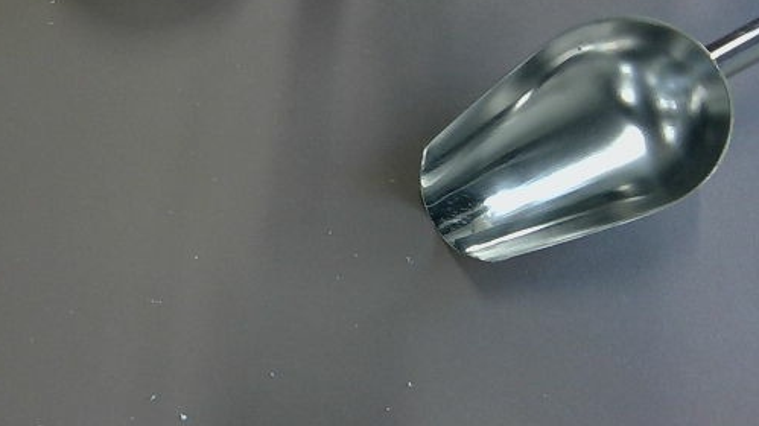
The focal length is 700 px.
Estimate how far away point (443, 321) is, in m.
0.362
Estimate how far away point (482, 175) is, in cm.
35.9
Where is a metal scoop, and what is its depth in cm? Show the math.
Position in the image: (586, 142)
Opposite edges: (578, 28), (639, 218)
Apparent size = sqrt((639 - 578)^2 + (218 - 28)^2) = 200 px
Real size: about 9.8 cm
Distance from the camera = focal length * real size / apparent size = 700 * 9.8 / 200 = 34.3 cm
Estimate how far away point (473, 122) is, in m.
0.364
